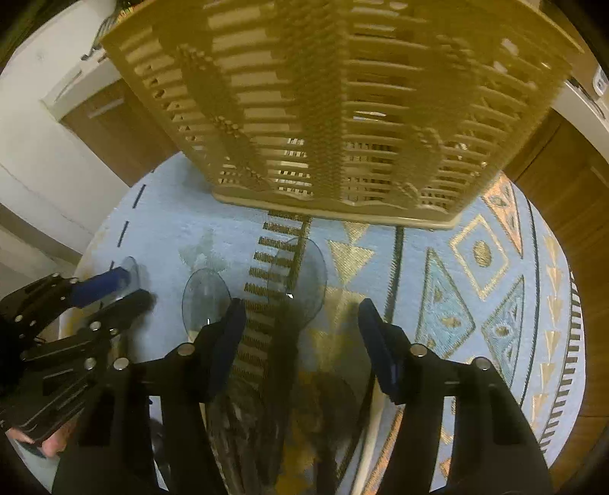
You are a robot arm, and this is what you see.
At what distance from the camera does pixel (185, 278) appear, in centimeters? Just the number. 15.2
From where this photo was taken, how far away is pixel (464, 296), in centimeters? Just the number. 12.4
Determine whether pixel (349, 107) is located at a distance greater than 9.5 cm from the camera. No.
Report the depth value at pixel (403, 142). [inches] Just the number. 3.2
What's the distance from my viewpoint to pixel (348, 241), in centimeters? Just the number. 14.6
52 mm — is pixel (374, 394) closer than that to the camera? No.
